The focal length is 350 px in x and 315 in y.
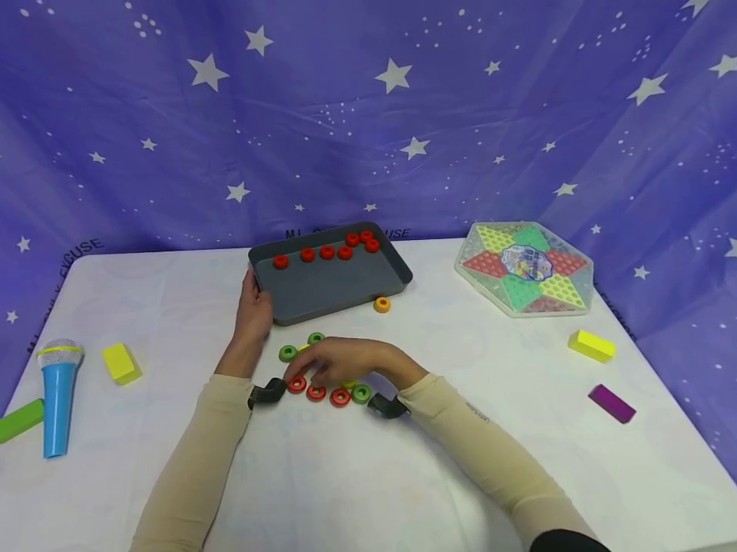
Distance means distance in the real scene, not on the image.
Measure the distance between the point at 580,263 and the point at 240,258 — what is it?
0.692 meters

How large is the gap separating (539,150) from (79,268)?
0.846 metres

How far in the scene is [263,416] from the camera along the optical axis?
500mm

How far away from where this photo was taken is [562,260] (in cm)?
75.0

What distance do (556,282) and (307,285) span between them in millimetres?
484

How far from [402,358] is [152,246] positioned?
1.795 feet

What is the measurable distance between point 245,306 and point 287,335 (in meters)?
0.098

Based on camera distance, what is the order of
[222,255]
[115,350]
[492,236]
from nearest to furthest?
[115,350]
[222,255]
[492,236]

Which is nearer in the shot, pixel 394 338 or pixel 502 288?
pixel 394 338

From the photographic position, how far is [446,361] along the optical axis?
1.913ft

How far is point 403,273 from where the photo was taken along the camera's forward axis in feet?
2.150

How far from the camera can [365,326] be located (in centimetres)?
61.3

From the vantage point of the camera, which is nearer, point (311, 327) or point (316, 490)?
point (316, 490)

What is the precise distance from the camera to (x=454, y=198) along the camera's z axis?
2.312 feet

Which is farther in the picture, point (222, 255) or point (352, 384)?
point (222, 255)

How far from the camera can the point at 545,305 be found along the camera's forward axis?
67.1 cm

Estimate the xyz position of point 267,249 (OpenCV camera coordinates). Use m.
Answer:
(-0.197, -0.057, 0.674)

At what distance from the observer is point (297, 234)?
0.735 m

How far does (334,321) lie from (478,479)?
12.66 inches

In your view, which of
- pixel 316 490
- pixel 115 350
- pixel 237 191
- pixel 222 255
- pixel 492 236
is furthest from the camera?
pixel 492 236

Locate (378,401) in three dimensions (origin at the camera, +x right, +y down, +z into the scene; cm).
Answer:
(1.3, 18.9, 47.5)

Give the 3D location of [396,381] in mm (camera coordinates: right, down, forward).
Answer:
(36, 149, 450)

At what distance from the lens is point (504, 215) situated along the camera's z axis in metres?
0.770
